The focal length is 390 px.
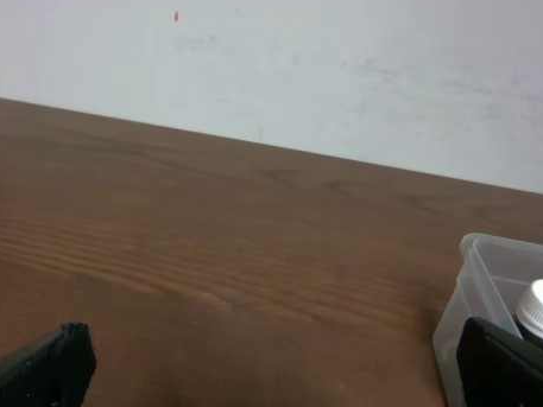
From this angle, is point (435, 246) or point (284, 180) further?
point (284, 180)

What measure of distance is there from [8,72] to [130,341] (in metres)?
0.56

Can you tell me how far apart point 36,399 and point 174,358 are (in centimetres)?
21.3

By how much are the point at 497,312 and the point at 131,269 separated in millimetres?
282

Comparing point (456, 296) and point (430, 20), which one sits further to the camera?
point (430, 20)

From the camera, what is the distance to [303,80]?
564mm

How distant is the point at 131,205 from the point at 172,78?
252 millimetres

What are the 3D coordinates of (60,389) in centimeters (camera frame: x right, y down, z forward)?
(-4.6, 4.0, 8.2)

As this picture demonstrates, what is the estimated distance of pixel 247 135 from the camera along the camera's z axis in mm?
619

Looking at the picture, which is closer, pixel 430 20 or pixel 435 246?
pixel 435 246

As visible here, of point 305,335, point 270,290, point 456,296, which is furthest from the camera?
point 270,290

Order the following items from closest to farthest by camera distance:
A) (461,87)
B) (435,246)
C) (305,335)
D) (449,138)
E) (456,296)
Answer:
(456,296) < (305,335) < (435,246) < (461,87) < (449,138)

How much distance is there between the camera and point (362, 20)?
516 mm

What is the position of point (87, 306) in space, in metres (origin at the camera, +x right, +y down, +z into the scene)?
(-0.144, 0.081, 0.299)

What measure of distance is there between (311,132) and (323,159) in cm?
4.6

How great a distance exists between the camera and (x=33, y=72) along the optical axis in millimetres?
609

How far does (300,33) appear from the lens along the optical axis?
1.749 feet

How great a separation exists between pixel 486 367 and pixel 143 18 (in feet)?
1.97

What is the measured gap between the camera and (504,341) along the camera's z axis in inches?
3.12

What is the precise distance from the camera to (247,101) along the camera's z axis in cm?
59.1

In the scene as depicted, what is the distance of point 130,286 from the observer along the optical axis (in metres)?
0.32

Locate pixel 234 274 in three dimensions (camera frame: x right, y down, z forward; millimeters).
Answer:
(-34, 66, 355)

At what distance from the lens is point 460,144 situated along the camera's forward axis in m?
0.58
